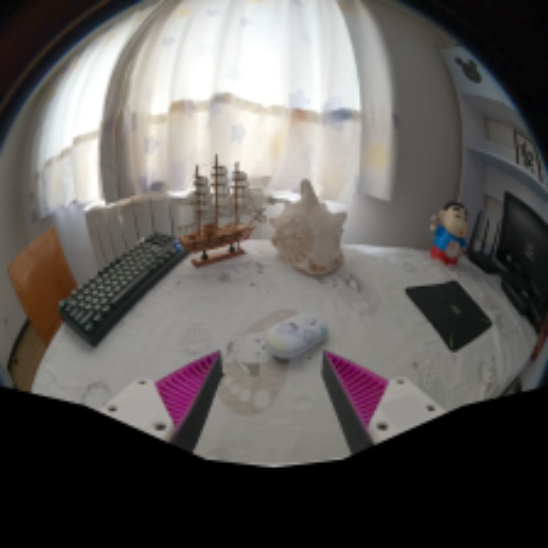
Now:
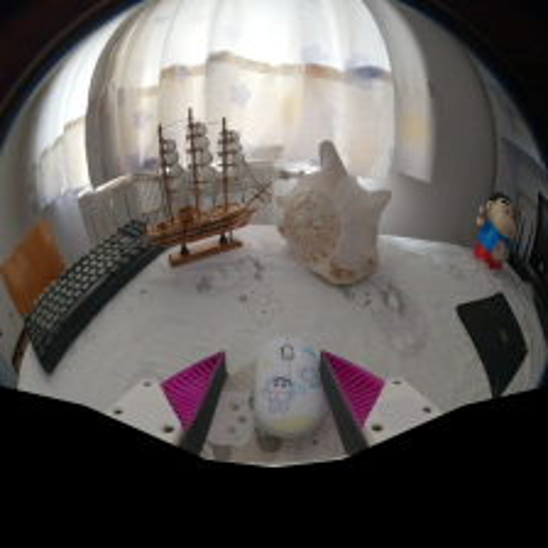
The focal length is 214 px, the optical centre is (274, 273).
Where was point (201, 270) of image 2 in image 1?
[219, 269]
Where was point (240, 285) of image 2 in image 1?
[249, 277]
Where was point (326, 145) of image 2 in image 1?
[305, 183]
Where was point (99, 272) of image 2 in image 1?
[139, 269]
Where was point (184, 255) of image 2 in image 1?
[205, 259]
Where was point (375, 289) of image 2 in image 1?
[340, 278]
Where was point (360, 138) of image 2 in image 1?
[331, 170]
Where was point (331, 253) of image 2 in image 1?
[309, 255]
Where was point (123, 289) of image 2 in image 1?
[159, 282]
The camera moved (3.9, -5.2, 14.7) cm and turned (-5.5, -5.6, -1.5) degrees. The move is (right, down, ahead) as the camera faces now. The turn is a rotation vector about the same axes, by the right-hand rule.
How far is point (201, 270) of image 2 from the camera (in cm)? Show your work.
Match in image 1: (219, 269)
Lens distortion: small
Without the rotation = (219, 269) rotated by (5.5, 5.6, 1.5) degrees = (241, 247)
Shift in x = 241 − 201 = 40 px
Pixels from centre = 241 − 274 = -33 px
Depth = (focal length × move right − pixels from centre × move ahead) ÷ shift = (214 × 3.9 − (-33) × 14.7) ÷ 40 = (834.6 − (-485.1)) ÷ 40 = 1319.7 ÷ 40 = 33.0 cm
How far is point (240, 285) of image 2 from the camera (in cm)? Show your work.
Match in image 1: (249, 277)
Lens distortion: small
Without the rotation = (249, 277) rotated by (5.5, 5.6, 1.5) degrees = (270, 256)
Shift in x = 270 − 240 = 30 px
Pixels from centre = 270 − 274 = -4 px
Depth = (focal length × move right − pixels from centre × move ahead) ÷ shift = (214 × 3.9 − (-4) × 14.7) ÷ 30 = (834.6 − (-58.8)) ÷ 30 = 893.4 ÷ 30 = 29.8 cm
